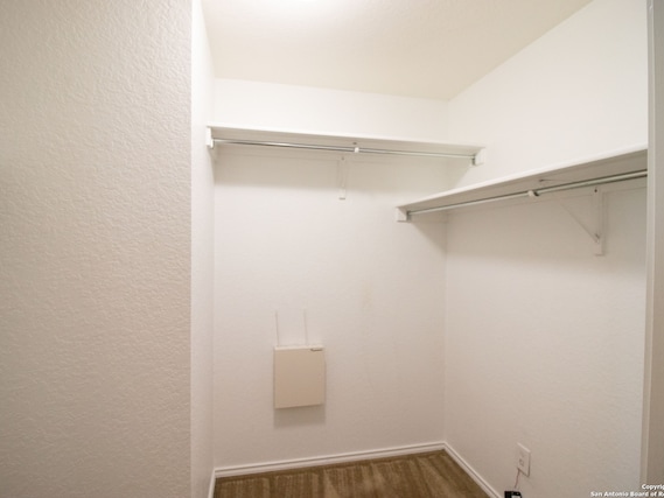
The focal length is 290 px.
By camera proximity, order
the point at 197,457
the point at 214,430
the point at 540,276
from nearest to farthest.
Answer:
the point at 197,457
the point at 540,276
the point at 214,430

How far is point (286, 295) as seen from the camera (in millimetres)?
1840

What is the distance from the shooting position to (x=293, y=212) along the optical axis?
184 cm

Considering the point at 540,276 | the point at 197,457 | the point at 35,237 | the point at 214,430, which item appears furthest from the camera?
the point at 214,430

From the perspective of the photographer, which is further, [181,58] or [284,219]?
[284,219]

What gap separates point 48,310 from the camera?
95 cm

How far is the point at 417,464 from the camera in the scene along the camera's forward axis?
1.92m

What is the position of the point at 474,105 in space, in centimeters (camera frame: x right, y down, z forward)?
(90, -92, 188)

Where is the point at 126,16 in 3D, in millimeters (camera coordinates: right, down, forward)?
(-730, -822, 976)

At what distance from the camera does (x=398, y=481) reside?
5.79 ft

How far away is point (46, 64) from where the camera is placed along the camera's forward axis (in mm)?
932

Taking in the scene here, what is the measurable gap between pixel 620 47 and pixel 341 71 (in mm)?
1217

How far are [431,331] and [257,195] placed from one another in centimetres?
152

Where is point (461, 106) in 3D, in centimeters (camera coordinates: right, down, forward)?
(87, -97, 199)

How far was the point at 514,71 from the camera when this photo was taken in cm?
159

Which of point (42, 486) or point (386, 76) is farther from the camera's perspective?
point (386, 76)

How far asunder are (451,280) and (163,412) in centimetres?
183

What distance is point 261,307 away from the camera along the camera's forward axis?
180 centimetres

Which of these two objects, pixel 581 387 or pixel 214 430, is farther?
pixel 214 430

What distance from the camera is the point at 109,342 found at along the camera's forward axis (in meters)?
0.99

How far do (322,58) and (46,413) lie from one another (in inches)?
78.6

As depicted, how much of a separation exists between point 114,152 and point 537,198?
5.94 feet

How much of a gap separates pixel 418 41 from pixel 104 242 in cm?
168
